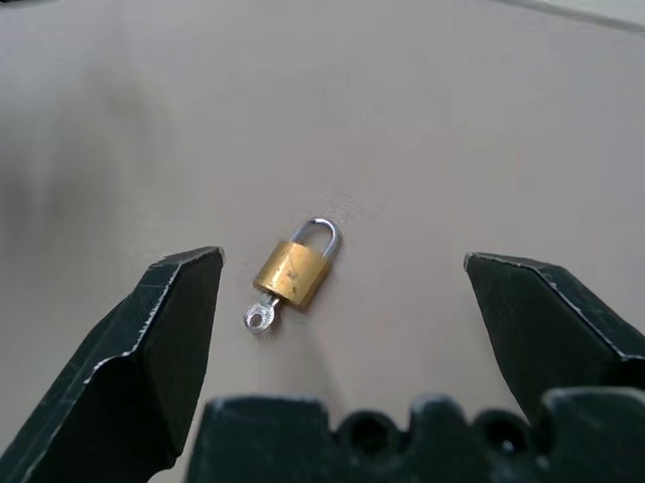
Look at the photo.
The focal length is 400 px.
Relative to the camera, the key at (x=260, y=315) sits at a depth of 166 millimeters.
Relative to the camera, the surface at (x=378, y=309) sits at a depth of 159 millimeters.
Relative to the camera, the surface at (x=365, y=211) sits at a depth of 187 millimeters.
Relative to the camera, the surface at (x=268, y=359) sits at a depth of 155 millimeters.
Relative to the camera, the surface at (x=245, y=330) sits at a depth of 163 millimeters.
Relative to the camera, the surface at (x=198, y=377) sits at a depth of 79 millimeters.
